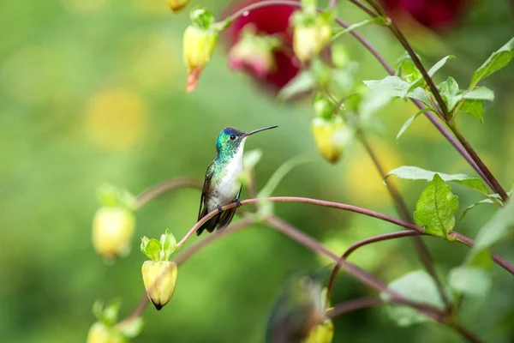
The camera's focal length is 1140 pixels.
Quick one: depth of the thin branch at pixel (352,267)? Its depth is about 34.5 inches.
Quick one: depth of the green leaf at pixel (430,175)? Its depth is about 28.7 inches.
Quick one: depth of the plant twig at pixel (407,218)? Its depth is about 33.9 inches.
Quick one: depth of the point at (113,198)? Its depth is about 36.1 inches.
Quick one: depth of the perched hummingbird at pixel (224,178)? Its depth is about 33.7 inches.
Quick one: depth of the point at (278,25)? Its depth is about 44.2 inches.
